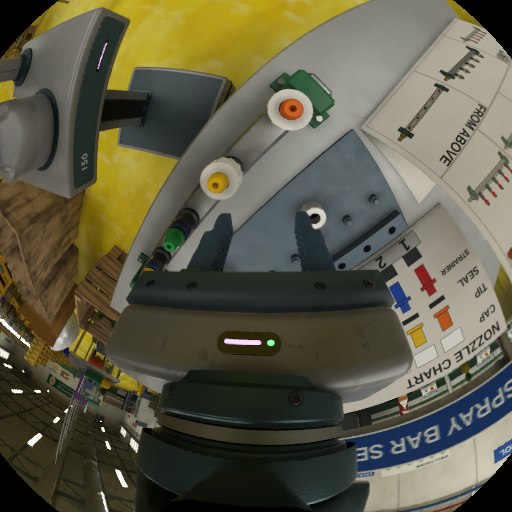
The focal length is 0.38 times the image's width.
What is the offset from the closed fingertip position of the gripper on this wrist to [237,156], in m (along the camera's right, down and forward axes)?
(-0.027, -0.084, 0.039)

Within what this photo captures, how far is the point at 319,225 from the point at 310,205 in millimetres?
35

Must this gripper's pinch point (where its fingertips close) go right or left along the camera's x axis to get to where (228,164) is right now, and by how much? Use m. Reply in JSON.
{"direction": "left", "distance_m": 0.030}

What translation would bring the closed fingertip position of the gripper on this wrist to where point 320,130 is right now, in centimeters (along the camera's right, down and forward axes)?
(8.7, -15.3, 6.9)

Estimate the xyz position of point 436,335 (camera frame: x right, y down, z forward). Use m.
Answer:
(0.337, 0.148, 0.230)

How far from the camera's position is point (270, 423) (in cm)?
3.0

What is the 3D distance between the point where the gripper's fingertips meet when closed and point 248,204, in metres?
0.16

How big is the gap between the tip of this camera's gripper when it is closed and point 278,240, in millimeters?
186

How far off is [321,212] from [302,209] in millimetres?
32

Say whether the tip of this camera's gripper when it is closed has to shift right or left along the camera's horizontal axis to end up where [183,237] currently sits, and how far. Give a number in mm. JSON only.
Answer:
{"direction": "left", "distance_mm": 89}

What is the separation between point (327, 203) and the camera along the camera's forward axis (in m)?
0.29

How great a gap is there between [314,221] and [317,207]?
0.04 meters

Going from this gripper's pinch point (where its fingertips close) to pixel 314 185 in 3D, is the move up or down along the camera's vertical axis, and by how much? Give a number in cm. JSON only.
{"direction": "up", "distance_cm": 8.0}

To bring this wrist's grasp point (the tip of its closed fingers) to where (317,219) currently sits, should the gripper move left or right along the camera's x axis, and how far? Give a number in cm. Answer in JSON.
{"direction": "right", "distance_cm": 9.4}

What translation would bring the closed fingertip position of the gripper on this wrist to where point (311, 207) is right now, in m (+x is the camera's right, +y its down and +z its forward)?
(0.077, -0.044, 0.115)

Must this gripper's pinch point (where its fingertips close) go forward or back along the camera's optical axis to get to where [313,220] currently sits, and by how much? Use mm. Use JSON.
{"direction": "forward", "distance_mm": 147}

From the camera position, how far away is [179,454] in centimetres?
2.2

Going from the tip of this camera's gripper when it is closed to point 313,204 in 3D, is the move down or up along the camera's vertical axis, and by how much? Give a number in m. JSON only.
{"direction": "up", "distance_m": 0.051}

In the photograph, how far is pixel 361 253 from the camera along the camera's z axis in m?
0.33

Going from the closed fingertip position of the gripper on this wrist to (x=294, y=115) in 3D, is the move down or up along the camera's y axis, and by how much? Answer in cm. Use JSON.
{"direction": "up", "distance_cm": 7.6}
